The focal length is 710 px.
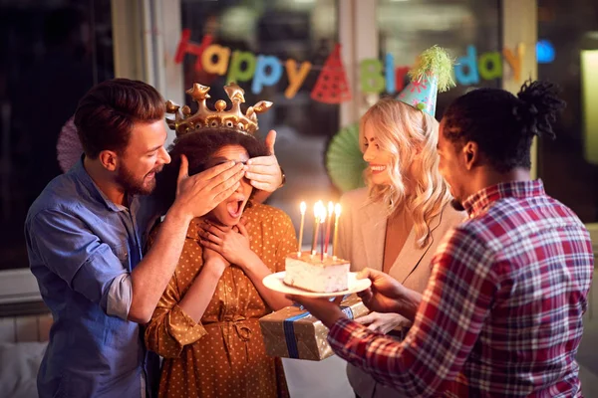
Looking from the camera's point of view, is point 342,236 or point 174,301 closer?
point 174,301

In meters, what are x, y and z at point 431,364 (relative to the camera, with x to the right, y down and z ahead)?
(0.28, 0.36, 1.53)

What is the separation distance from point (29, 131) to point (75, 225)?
7.11ft

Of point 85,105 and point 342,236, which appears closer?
point 85,105

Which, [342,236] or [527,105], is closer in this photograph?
[527,105]

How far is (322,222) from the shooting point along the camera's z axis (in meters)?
1.83

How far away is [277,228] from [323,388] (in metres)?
1.37

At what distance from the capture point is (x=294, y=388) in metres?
3.40

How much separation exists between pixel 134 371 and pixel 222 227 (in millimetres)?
513

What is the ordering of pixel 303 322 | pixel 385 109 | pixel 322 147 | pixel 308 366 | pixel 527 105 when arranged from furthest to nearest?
pixel 322 147
pixel 308 366
pixel 385 109
pixel 303 322
pixel 527 105

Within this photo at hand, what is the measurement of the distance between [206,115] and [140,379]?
2.79 ft

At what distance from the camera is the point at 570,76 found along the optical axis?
4371mm

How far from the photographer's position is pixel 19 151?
4062 mm

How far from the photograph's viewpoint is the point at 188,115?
2.37 metres

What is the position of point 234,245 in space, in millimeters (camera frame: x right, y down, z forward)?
(-197, 142, 2184)

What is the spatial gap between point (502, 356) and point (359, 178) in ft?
5.82

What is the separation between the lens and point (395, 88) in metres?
4.03

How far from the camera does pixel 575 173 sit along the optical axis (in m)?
4.62

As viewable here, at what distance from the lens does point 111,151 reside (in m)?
2.07

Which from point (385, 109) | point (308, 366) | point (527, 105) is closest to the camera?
point (527, 105)

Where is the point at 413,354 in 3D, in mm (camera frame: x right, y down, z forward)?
(249, 340, 1552)

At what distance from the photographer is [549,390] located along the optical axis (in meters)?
1.64

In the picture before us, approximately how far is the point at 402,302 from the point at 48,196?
1061 mm
